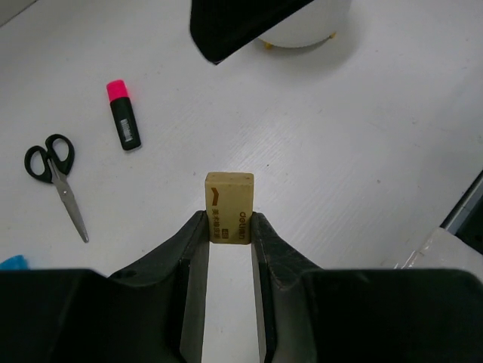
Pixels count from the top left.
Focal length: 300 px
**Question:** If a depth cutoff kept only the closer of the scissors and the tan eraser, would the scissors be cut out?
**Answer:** Yes

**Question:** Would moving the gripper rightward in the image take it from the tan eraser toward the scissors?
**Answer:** No

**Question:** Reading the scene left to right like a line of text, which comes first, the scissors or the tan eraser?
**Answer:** The scissors

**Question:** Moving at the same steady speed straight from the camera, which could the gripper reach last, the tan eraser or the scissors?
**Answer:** The scissors

